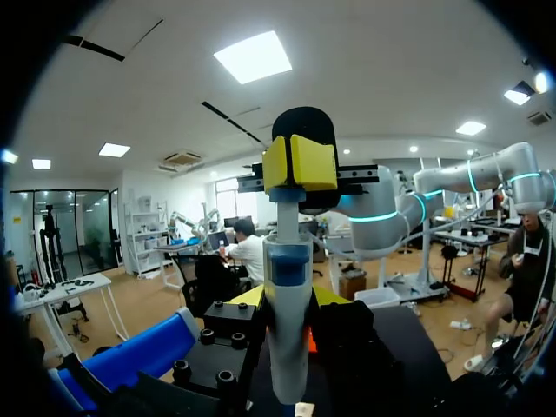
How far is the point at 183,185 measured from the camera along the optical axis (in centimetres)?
513.8

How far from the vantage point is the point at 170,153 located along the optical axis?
10.346 feet

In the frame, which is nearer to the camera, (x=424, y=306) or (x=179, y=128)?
(x=424, y=306)

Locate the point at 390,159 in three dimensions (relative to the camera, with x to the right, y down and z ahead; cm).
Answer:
(310.0, -172.8, 469.7)

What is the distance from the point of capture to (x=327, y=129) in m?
0.169

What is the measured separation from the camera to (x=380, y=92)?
1.803 metres

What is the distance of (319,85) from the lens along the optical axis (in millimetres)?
1796

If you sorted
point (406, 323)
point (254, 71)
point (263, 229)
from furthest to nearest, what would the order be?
point (263, 229) → point (254, 71) → point (406, 323)

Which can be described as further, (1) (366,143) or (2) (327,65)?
(1) (366,143)

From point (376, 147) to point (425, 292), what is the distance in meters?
3.371

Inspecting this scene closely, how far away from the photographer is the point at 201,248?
275.4 cm

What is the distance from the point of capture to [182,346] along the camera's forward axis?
203mm

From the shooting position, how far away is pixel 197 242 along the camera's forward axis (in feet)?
9.700

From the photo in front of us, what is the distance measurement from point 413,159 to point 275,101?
472.3 centimetres

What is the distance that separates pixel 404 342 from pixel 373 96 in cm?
270.9

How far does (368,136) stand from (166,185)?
5.372m

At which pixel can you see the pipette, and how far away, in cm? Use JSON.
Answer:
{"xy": [287, 304], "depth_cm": 9.1}

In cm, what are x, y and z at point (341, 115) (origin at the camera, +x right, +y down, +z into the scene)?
(88.8, -164.6, 255.2)
